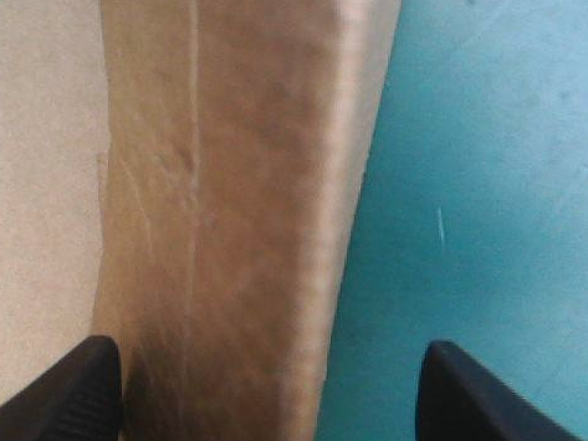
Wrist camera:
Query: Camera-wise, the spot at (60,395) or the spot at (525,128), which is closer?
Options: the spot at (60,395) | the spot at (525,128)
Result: the spot at (60,395)
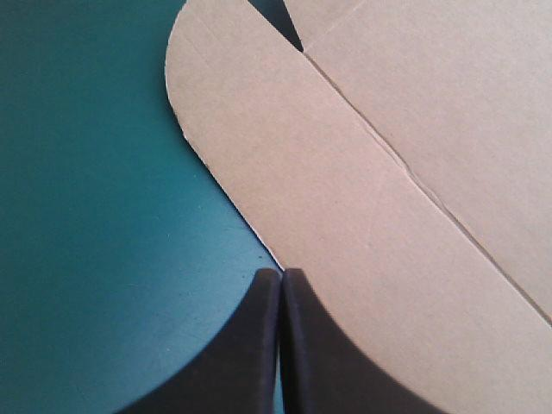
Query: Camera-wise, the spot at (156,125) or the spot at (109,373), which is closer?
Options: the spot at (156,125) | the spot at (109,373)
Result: the spot at (109,373)
